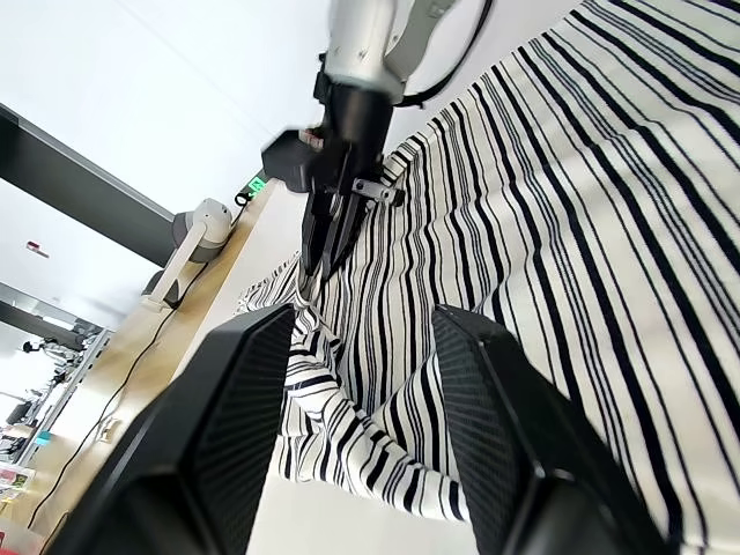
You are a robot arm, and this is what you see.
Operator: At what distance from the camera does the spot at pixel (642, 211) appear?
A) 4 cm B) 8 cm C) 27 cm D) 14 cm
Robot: D
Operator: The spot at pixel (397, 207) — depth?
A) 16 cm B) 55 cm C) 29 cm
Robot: C
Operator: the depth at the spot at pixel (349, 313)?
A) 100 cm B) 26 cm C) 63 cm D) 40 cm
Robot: B
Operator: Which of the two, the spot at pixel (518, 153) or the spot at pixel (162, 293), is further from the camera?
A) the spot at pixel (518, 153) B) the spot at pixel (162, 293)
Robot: B
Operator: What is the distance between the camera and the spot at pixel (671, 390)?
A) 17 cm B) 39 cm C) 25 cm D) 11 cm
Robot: D
